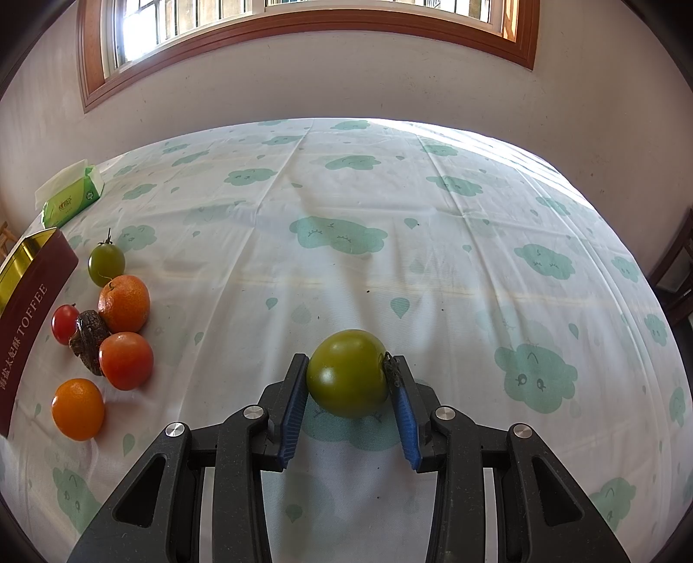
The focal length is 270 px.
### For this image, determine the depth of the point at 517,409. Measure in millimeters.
111 millimeters.

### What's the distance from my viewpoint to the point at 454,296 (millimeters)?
159 millimeters.

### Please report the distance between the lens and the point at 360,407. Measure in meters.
0.097 meters.

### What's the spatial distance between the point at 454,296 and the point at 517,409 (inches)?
3.2 inches.

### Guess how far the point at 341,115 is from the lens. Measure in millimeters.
603 millimeters.

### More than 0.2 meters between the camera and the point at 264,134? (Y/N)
Y.

